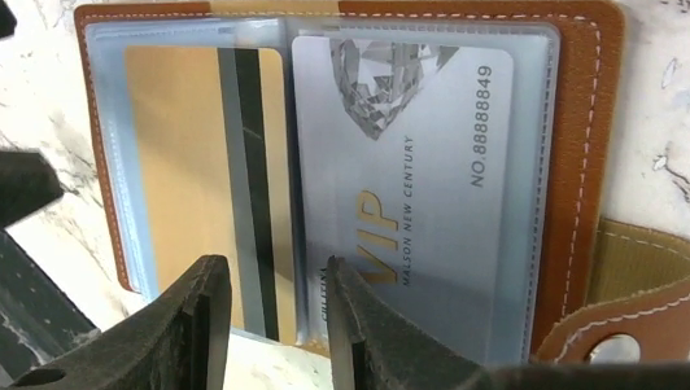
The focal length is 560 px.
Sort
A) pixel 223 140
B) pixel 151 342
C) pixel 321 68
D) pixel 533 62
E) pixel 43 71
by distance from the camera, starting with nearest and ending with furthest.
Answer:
pixel 151 342 → pixel 533 62 → pixel 321 68 → pixel 223 140 → pixel 43 71

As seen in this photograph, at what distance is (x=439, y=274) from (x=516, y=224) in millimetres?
22

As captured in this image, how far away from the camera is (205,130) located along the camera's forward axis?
0.150m

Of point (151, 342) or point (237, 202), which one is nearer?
point (151, 342)

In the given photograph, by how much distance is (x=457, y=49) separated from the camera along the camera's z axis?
0.364ft

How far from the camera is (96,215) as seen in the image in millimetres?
230

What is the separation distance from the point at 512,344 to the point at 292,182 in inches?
2.52

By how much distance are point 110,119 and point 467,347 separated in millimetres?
121

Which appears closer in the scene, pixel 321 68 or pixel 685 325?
pixel 685 325

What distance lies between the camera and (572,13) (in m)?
0.103

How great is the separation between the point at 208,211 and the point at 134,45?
51 mm

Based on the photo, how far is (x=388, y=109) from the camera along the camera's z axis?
12.3 centimetres

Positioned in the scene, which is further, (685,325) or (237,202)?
(237,202)

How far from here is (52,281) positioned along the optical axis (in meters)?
0.280

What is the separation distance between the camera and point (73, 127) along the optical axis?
218 mm

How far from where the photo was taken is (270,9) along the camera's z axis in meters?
0.139

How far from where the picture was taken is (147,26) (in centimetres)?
15.4

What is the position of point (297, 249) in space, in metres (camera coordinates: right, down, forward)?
(-0.013, 0.015, 0.151)

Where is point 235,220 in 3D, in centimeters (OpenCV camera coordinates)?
(-3.1, 0.7, 15.7)

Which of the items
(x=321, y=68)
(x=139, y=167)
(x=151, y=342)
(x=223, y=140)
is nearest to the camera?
(x=151, y=342)

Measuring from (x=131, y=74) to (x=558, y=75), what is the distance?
112mm

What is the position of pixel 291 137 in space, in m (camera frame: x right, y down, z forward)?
(-0.014, -0.014, 0.139)

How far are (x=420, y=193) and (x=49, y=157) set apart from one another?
18.5 cm
